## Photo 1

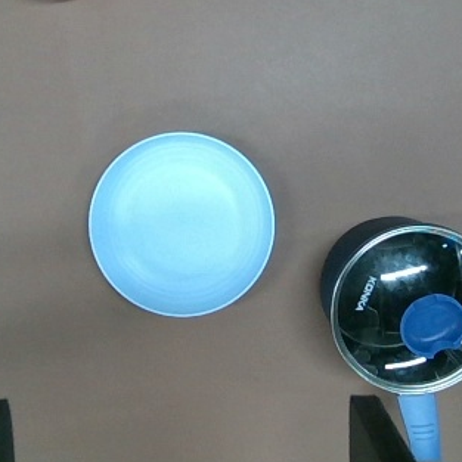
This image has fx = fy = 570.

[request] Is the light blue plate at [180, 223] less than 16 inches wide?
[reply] Yes.
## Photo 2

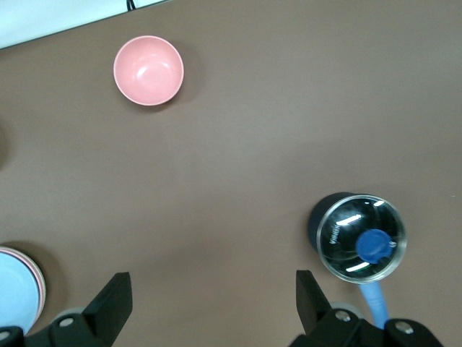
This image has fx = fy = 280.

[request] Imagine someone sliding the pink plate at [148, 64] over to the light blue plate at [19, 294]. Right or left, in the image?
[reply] Left.
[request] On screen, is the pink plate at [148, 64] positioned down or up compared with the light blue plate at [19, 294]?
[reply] Up.
